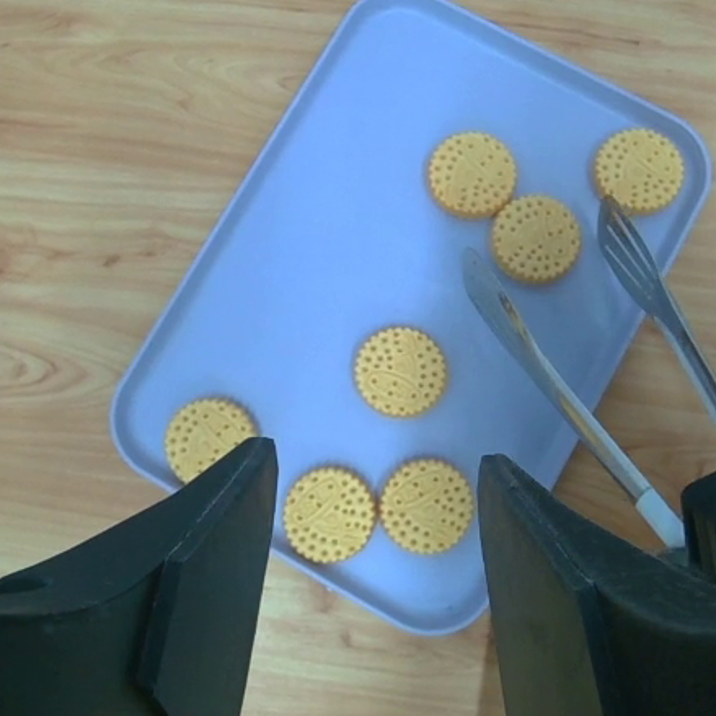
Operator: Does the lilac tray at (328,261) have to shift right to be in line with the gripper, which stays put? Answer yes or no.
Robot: Yes
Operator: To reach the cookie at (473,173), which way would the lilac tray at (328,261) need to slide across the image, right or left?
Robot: Right
